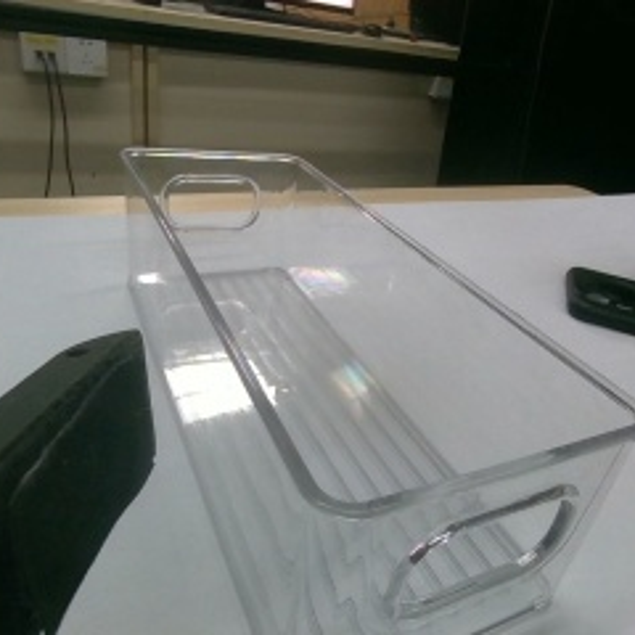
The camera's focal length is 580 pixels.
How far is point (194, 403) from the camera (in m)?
0.201
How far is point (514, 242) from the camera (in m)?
0.490
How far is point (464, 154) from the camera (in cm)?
156.7
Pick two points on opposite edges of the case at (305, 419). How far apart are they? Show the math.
Actual size: about 12.8 cm
Edge pixels: (220, 536), (427, 252)
Size in pixels = sqrt((427 - 220)^2 + (536 - 252)^2) = 351 px
